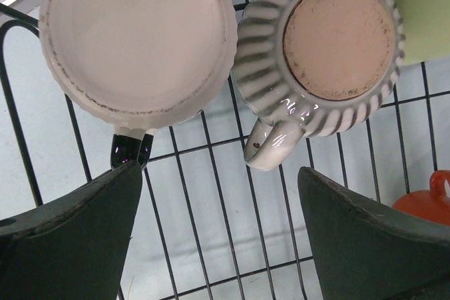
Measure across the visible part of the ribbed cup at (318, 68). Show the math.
Actual size ≈ 9.5 cm
Edges: (235, 80), (404, 57)
Size in pixels = √((404 - 235)² + (80 - 57)²) = 171 px
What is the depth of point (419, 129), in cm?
26.3
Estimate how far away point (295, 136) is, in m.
0.164
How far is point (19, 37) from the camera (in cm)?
22.7
